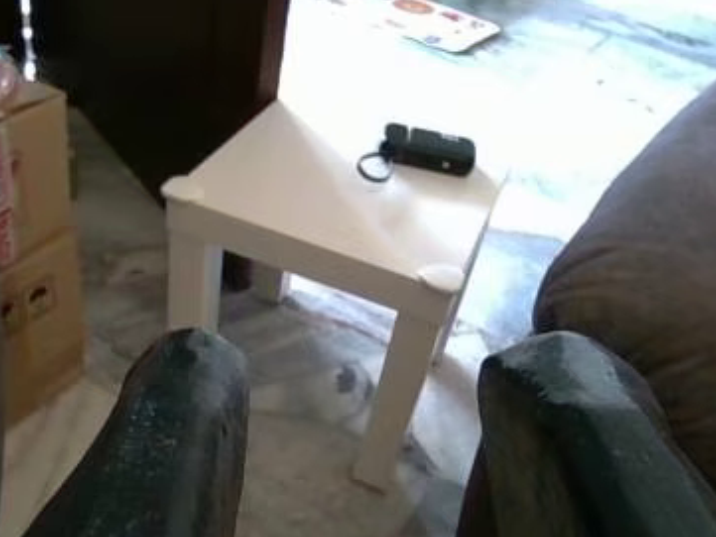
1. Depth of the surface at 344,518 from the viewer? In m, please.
around 0.972 m
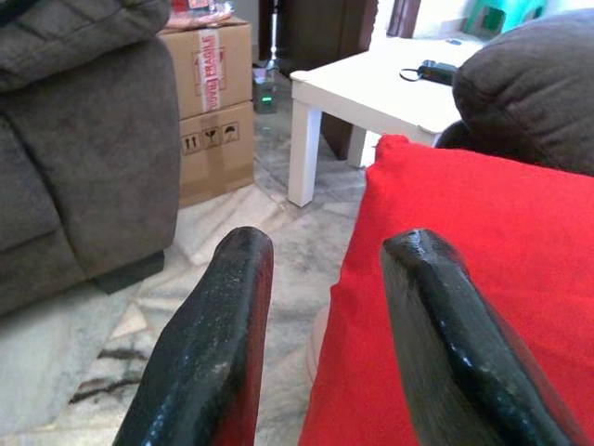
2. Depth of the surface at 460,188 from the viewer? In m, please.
around 0.285 m
